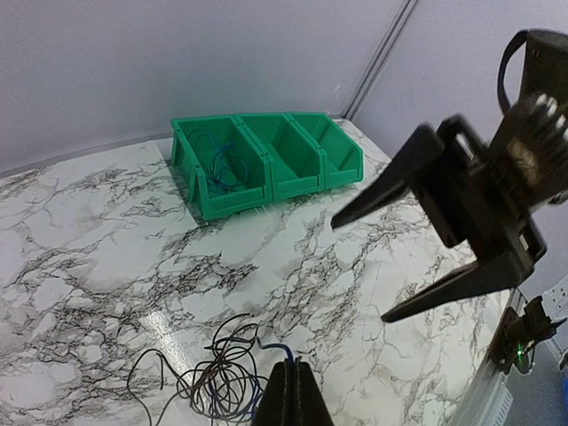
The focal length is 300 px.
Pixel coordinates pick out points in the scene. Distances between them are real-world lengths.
Input: How far is the point at (146, 288) away from the point at (248, 181)? A rough figure will do.
Output: 0.25 m.
Input: What's the range from the camera to the point at (36, 211)? A rough figure will do.
Output: 0.34 m.
Input: How much distance separates the camera from the point at (320, 150)? A rough figure will do.
Output: 0.54 m.
Input: Tell me how far it is between the point at (220, 116) and the point at (320, 150). A rough figure will do.
Output: 0.19 m.
